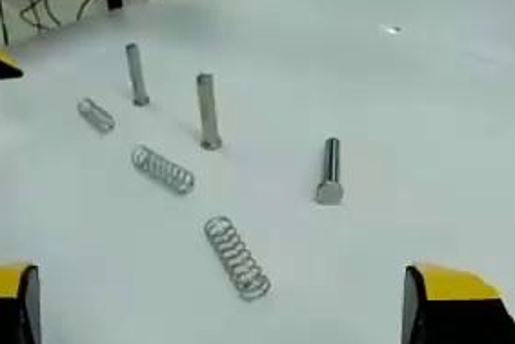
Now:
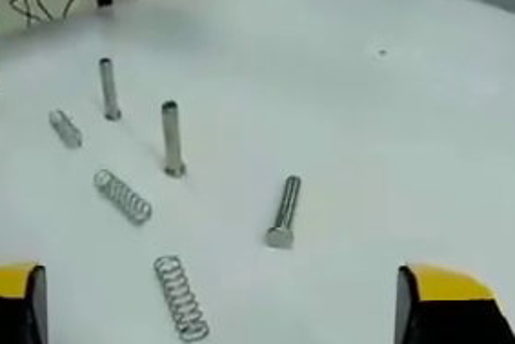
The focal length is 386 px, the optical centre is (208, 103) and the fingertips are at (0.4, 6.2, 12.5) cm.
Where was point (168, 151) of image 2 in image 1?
[204, 125]
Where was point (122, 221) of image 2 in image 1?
[165, 192]
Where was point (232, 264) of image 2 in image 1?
[284, 221]
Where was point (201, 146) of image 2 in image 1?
[234, 120]
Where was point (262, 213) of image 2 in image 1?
[308, 172]
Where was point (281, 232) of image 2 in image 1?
[330, 186]
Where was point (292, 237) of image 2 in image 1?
[341, 192]
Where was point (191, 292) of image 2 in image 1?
[247, 249]
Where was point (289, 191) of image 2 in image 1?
[330, 151]
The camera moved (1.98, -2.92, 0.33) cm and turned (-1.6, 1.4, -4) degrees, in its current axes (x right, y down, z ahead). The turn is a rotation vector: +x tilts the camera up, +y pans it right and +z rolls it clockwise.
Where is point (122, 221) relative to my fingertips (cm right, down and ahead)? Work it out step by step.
In image 1: (165, 192)
Lens distortion: too large to triangulate
Depth ≈ 24.7 cm
Right of the camera ≈ -5.8 cm
Down from the camera ≈ 8.0 cm
Offset = (right, down, depth) - fingertips = (-5.8, 8.0, 24.7) - (0.4, 6.2, 12.5) = (-6.2, 1.8, 12.2) cm
Between the fingers? no
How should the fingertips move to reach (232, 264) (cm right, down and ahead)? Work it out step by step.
In image 1: (284, 221)
Lens distortion: too large to triangulate
Depth ≈ 21.3 cm
Right of the camera ≈ 1.4 cm
Down from the camera ≈ 9.5 cm
Offset = (right, down, depth) - fingertips = (1.4, 9.5, 21.3) - (0.4, 6.2, 12.5) = (1.0, 3.3, 8.8) cm
Between the fingers? no
